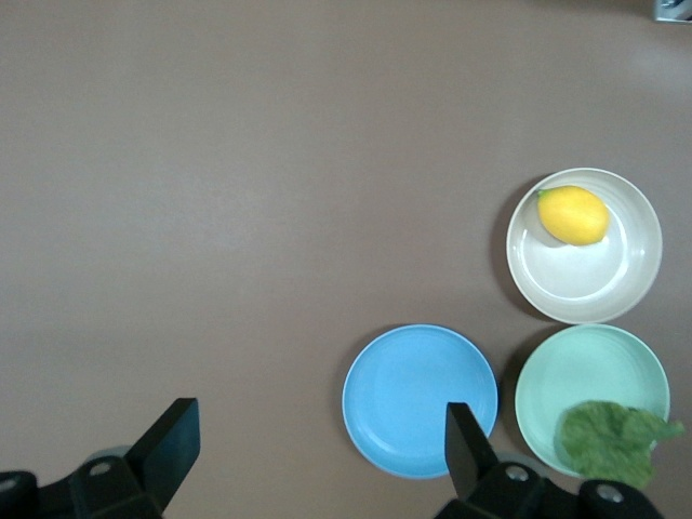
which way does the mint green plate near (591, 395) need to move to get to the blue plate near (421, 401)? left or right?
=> left
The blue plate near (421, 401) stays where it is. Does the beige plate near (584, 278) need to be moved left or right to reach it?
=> left
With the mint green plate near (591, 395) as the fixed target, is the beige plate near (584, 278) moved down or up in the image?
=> down
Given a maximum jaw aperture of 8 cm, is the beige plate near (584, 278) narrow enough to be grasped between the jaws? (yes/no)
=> No.
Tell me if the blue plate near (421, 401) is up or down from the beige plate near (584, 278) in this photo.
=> down
